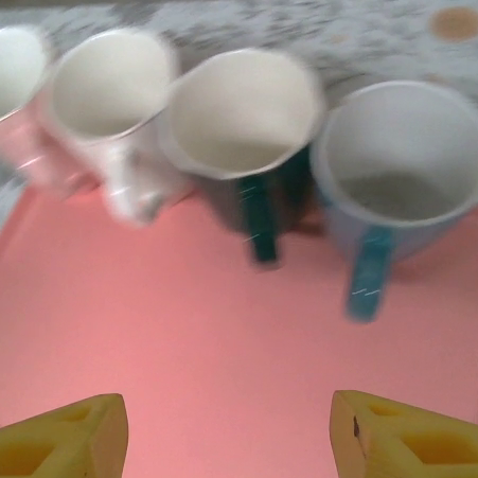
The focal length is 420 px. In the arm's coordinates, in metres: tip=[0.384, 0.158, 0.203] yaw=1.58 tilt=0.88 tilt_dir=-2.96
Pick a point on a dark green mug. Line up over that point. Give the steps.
Dark green mug: pixel (242, 127)
Going straight down, the gripper lands at: (288, 427)
Gap right in the image ≈ -0.008 m
Gap up in the image ≈ 0.165 m
Image right, in the arm's axes = (cos(yaw), sin(yaw)) = (cos(1.58), sin(1.58)) = (-0.009, 1.000)
Image up, in the arm's axes = (-sin(yaw), cos(yaw)) = (-1.000, -0.009)
Move = gap right * image right + gap up * image up = -0.008 * (-0.009, 1.000) + 0.165 * (-1.000, -0.009) = (-0.165, -0.009) m
Goal = tip + move = (0.384, 0.158) + (-0.165, -0.009) = (0.219, 0.149) m
Distance to move = sqrt((-0.165)^2 + (-0.009)^2) = 0.165 m
Lined up to begin with (within 0.02 m)? 0.165 >= 0.02, so no
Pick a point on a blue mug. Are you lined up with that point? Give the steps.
Blue mug: pixel (406, 170)
Going straight down, the gripper lands at: (288, 427)
Gap right in the image ≈ 0.087 m
Gap up in the image ≈ 0.142 m
Image right, in the arm's axes = (cos(yaw), sin(yaw)) = (cos(1.58), sin(1.58)) = (-0.009, 1.000)
Image up, in the arm's axes = (-sin(yaw), cos(yaw)) = (-1.000, -0.009)
Move = gap right * image right + gap up * image up = 0.087 * (-0.009, 1.000) + 0.142 * (-1.000, -0.009) = (-0.143, 0.086) m
Goal = tip + move = (0.384, 0.158) + (-0.143, 0.086) = (0.241, 0.244) m
Distance to move = sqrt((-0.143)^2 + 0.086^2) = 0.167 m
Lined up (within 0.02 m)? 0.167 >= 0.02, so no
